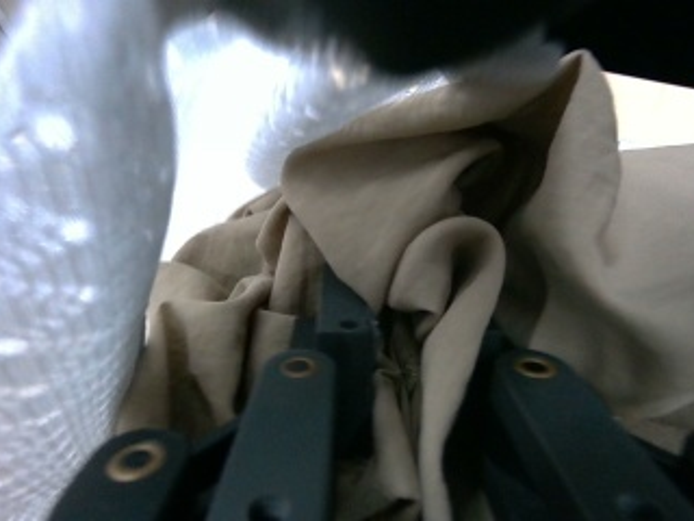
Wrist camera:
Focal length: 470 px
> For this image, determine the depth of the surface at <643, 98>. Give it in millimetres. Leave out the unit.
355
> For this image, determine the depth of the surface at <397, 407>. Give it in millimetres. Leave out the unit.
79
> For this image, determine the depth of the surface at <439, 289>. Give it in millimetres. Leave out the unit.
80
